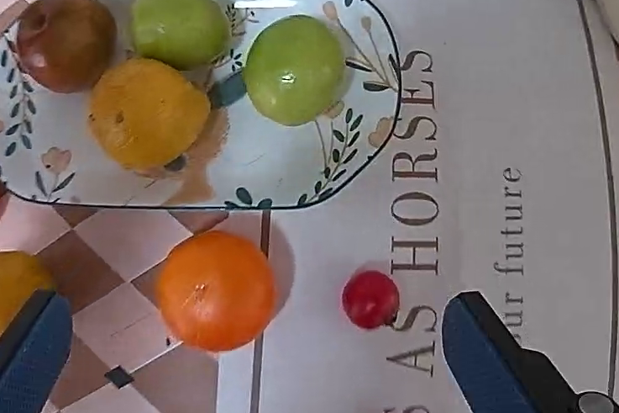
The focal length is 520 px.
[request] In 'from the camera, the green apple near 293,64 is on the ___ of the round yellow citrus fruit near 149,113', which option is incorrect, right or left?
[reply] left
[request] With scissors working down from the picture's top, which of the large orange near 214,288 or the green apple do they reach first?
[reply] the green apple
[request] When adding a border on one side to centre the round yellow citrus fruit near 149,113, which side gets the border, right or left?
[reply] left
